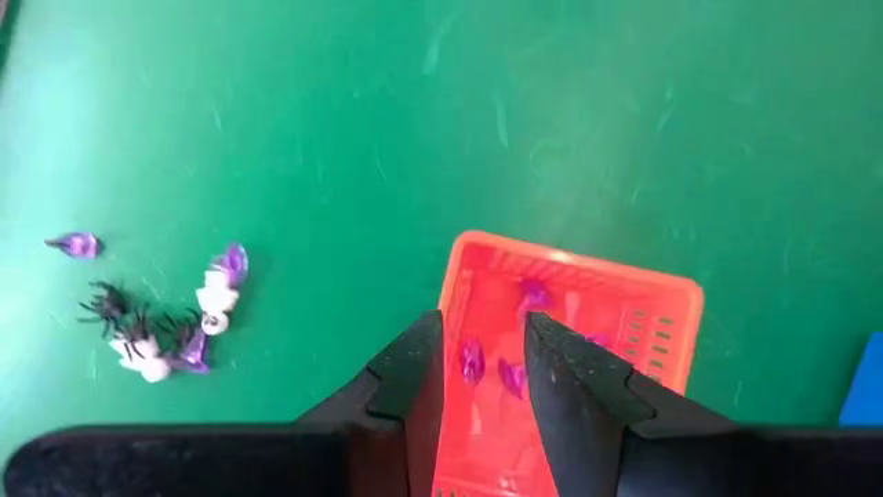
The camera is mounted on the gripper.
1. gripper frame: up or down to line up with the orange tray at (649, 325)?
down
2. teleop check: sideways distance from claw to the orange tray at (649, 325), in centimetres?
right by 9.3 centimetres
